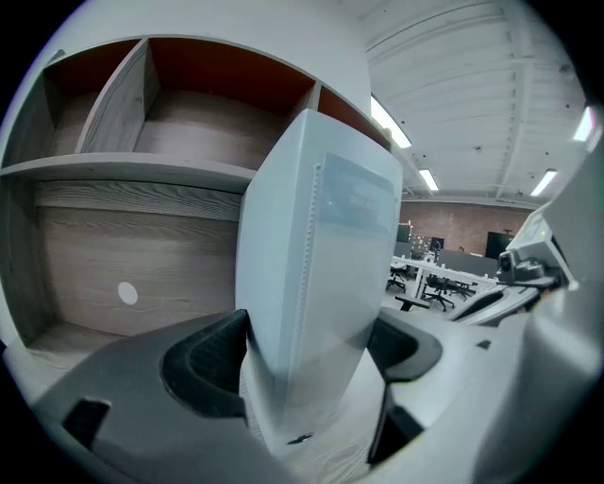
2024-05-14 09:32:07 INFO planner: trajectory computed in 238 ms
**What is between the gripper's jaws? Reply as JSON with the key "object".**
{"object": "white box"}

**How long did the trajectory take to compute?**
238 ms

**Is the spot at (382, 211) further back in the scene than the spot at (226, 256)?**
no

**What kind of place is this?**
An office or workspace

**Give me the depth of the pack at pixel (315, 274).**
5.4 centimetres

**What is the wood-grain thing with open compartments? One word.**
Shelf

